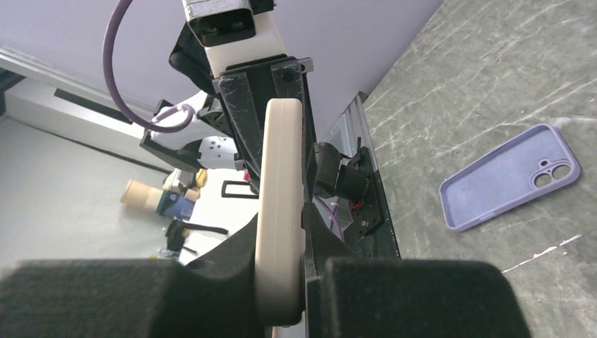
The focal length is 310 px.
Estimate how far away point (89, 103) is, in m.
0.817
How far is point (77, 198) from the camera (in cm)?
268.4
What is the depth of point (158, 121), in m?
0.502
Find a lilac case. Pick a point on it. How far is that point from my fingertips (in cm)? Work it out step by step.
Where the fingertips would meet: pixel (292, 206), depth ≈ 14.9 cm
Lilac case: pixel (503, 179), depth ≈ 35.3 cm
Forward = object depth - fingertip depth = 35.3 - 14.9 = 20.4 cm
Right of the fingertips ≈ 23.7 cm
Down from the fingertips ≈ -0.4 cm
Total distance = √(forward² + right² + down²) = √(20.4² + 23.7² + (-0.4)²) = 31.3 cm
